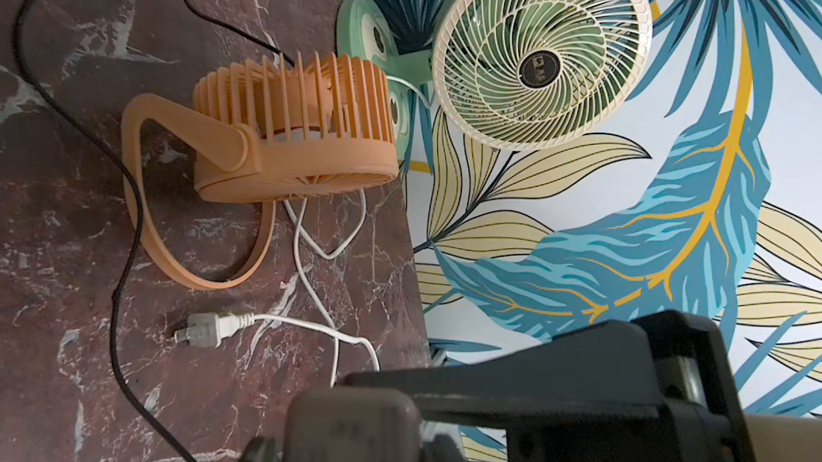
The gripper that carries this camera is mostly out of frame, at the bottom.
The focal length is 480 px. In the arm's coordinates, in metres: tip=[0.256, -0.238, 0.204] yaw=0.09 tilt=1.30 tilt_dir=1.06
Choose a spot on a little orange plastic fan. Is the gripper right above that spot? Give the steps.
Little orange plastic fan: pixel (300, 129)
Where the gripper would land: (346, 454)
Error right in the picture ≈ 0.088 m (measured in the arm's xy plane; from this camera angle, the point appears left of the landing spot)
Error up in the picture ≈ 0.139 m
Picture right, in the arm's axes = (cos(yaw), sin(yaw)) = (cos(0.09), sin(0.09)) = (0.996, 0.090)
Picture up, in the arm's axes = (-sin(yaw), cos(yaw)) = (-0.090, 0.996)
Move = error right × picture right + error up × picture up = 0.088 × (0.996, 0.090) + 0.139 × (-0.090, 0.996) = (0.075, 0.146) m
Target = tip + move = (0.256, -0.238) + (0.075, 0.146) = (0.331, -0.092) m
Length of the move = √(0.075² + 0.146²) = 0.164 m
Lined up (within 0.02 m)? 0.164 ≥ 0.02, so no
